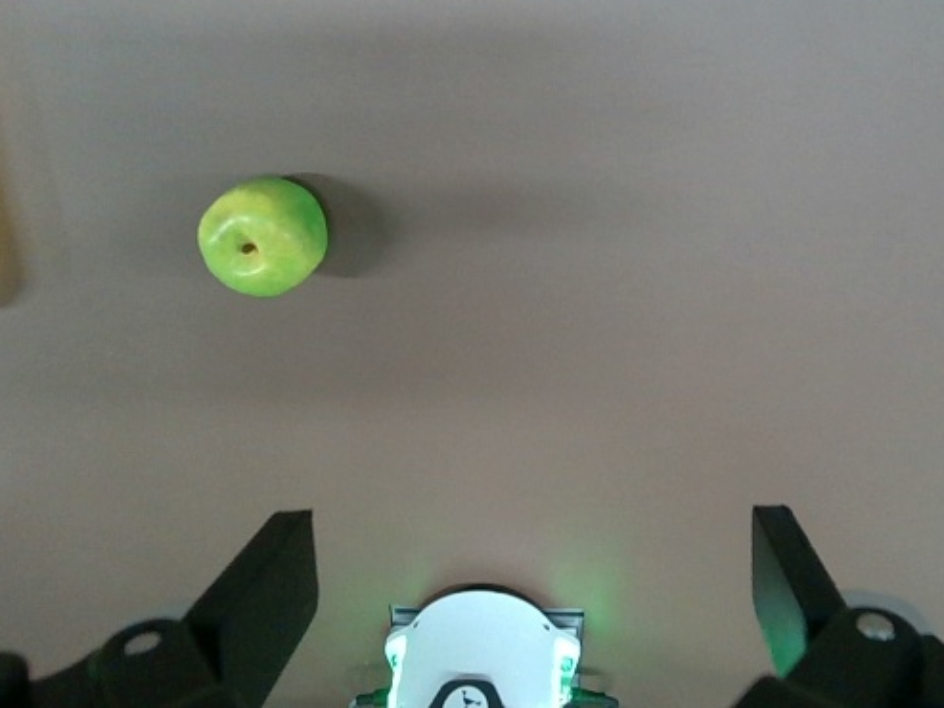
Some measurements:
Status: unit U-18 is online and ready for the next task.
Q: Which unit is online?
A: U-18
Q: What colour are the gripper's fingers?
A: Black
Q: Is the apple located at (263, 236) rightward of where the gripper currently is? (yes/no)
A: No.
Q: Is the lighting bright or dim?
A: Somewhat dim
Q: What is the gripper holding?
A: Nothing
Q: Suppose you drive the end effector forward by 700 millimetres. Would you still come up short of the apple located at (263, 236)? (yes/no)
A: No.
